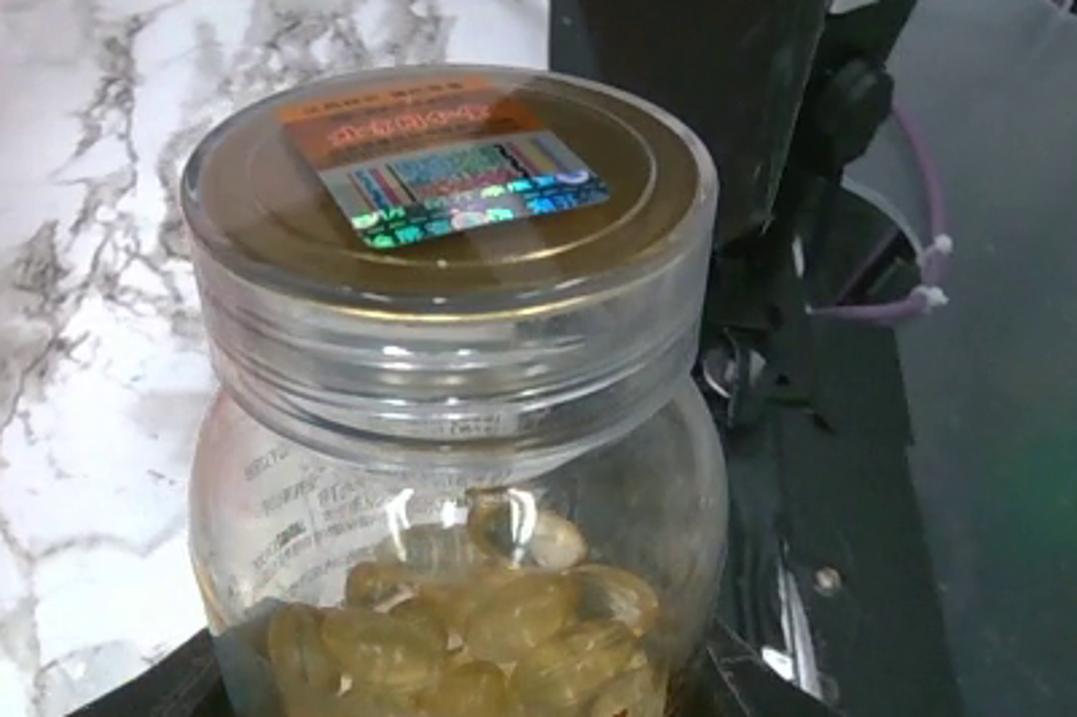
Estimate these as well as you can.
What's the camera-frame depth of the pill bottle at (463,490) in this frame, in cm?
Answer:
Approximately 8.0 cm
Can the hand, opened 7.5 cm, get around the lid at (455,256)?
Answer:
Yes
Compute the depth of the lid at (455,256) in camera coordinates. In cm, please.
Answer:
Approximately 6.8 cm
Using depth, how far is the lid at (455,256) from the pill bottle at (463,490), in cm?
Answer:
Approximately 1.9 cm
